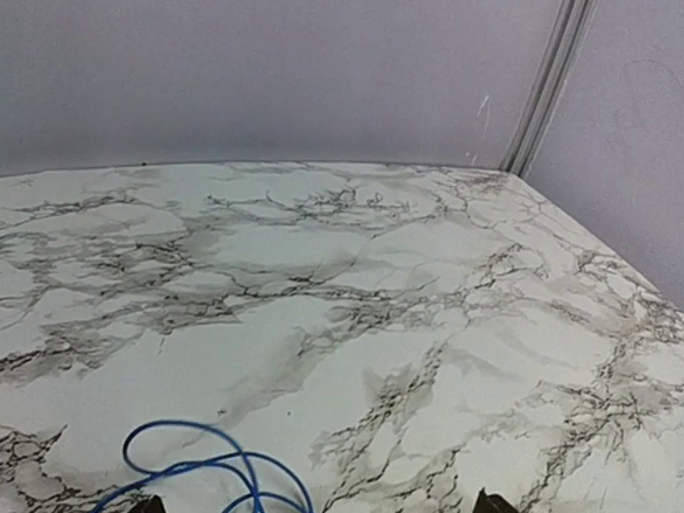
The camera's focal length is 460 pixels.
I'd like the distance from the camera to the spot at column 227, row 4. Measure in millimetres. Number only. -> 380
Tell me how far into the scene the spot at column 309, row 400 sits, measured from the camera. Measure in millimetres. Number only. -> 229
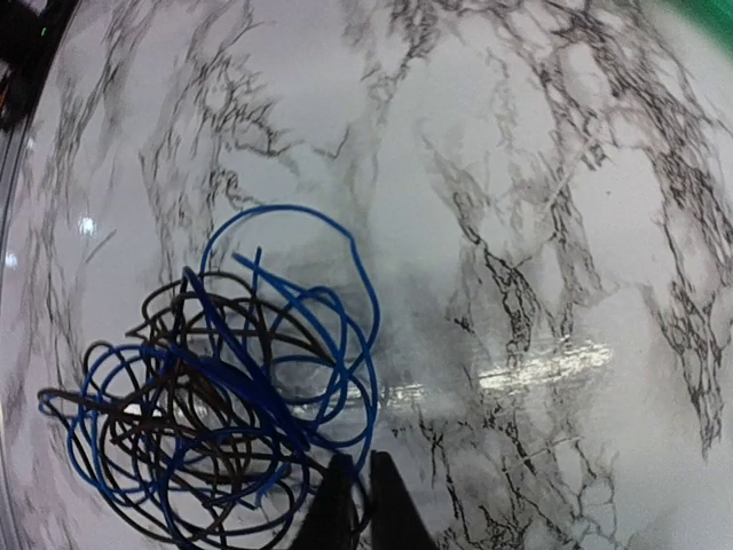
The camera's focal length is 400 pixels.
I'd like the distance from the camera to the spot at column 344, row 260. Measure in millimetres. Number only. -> 146
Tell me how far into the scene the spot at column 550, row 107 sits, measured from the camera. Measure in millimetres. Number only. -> 140
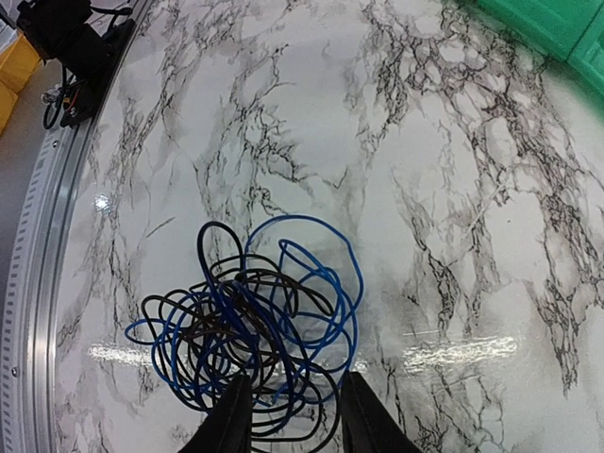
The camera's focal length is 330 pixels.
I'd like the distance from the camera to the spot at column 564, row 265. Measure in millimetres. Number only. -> 146
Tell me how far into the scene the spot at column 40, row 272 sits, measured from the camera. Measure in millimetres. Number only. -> 262
